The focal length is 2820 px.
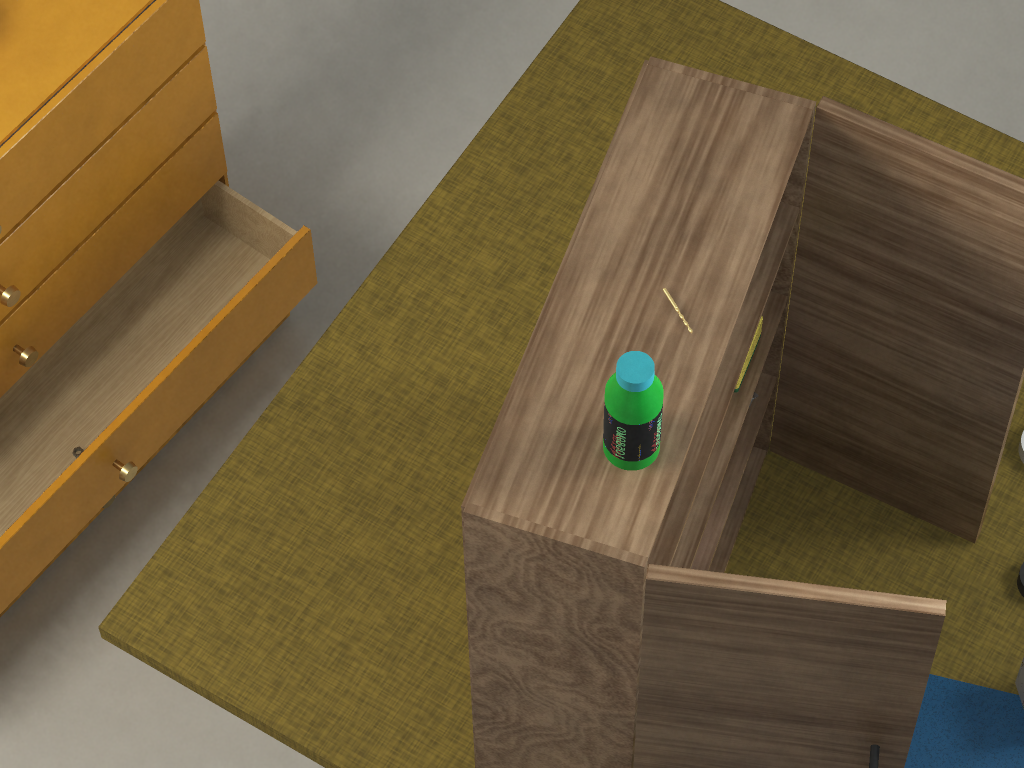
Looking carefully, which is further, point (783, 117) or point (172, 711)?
point (172, 711)

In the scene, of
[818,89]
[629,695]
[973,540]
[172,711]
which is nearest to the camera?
[629,695]

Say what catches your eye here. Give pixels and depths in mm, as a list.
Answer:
- bottle (633,413): 2211 mm

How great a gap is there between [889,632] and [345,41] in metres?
2.20

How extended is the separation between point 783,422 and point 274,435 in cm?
54.3

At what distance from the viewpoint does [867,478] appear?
2939mm

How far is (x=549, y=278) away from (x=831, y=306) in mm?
483

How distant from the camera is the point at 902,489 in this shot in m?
2.92

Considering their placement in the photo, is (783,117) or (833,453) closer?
(783,117)

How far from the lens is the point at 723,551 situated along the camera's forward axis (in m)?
2.93

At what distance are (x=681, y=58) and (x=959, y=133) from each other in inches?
13.08

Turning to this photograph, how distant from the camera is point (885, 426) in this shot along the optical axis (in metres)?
2.84

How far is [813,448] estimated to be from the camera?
115.95 inches

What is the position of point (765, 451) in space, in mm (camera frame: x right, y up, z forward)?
(269, -72, 2987)

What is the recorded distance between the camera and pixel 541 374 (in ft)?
7.66

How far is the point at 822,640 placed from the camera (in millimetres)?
2284

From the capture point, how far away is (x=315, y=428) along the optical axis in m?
3.02

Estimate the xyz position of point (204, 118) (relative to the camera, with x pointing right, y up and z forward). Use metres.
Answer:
(-0.398, 0.344, 3.648)
